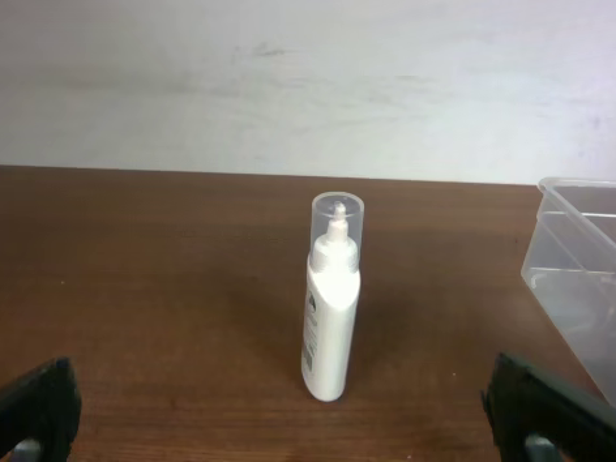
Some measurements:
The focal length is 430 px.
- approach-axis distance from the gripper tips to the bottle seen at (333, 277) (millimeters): 137
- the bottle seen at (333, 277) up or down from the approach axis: down
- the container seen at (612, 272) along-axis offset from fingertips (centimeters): 17.7
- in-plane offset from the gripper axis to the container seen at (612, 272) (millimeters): right 225, then down 82
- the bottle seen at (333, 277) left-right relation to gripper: right
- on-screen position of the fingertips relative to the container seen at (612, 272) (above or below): below
